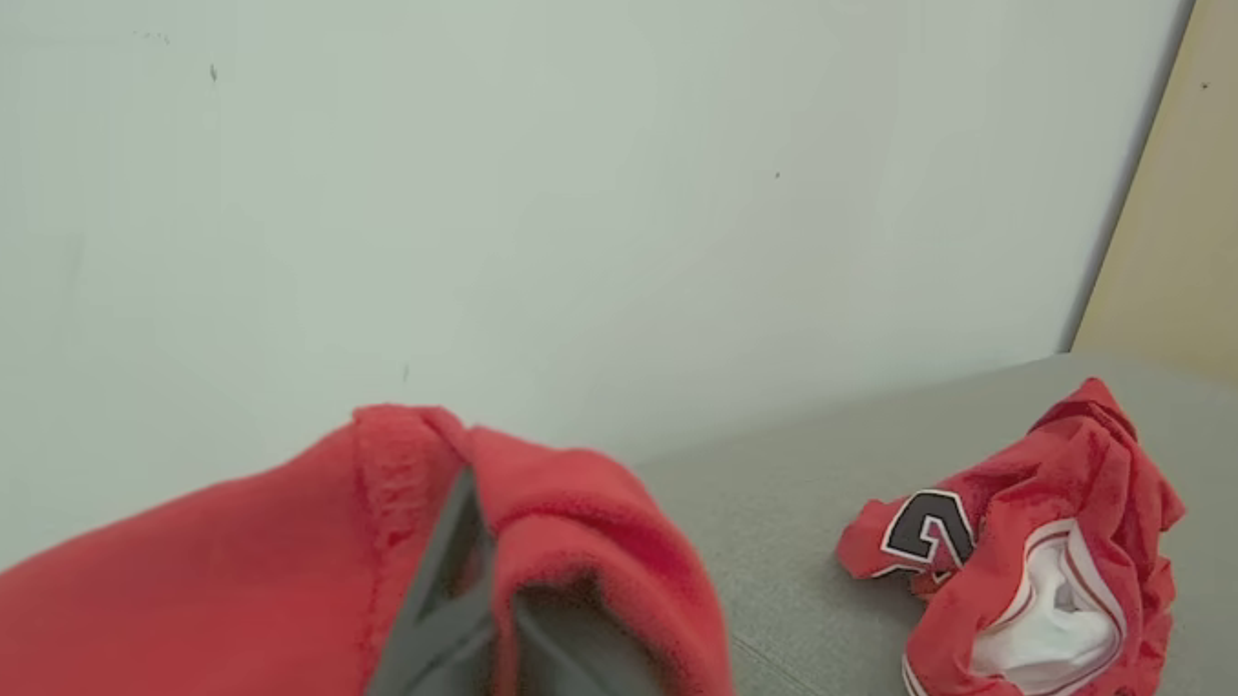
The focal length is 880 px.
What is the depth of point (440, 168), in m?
0.625
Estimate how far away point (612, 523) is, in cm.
9.4
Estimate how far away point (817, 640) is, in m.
0.513
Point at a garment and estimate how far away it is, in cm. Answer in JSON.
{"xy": [1021, 543], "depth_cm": 46.3}
